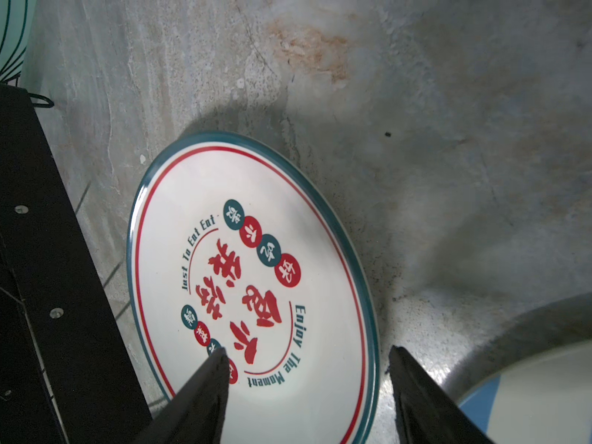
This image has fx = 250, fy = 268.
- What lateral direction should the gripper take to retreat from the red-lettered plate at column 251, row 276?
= right
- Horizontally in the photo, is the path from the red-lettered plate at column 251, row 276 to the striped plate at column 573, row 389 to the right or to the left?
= right
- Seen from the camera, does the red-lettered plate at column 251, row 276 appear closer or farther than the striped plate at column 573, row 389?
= farther
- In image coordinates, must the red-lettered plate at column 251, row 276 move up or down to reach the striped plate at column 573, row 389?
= down
